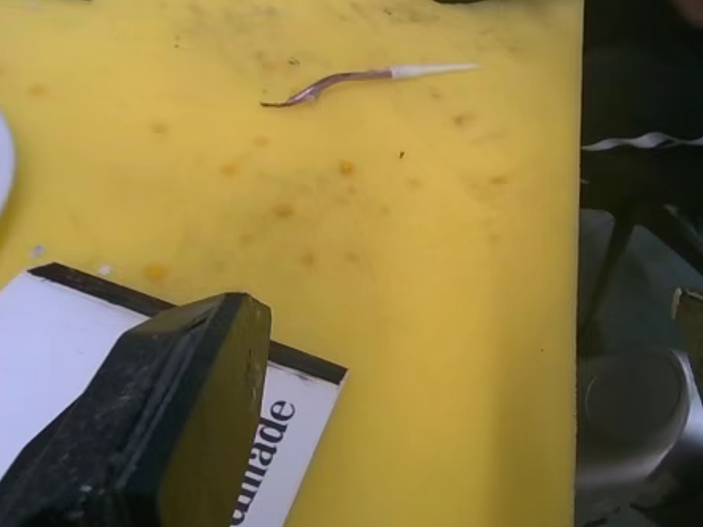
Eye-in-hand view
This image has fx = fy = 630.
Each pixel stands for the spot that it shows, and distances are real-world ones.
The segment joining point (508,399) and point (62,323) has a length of 112 mm.
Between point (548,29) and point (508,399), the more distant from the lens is point (548,29).
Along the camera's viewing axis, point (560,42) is 301 mm out.
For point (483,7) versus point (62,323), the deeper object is point (483,7).
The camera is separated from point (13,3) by 250 mm.
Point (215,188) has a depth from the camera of 199 mm.
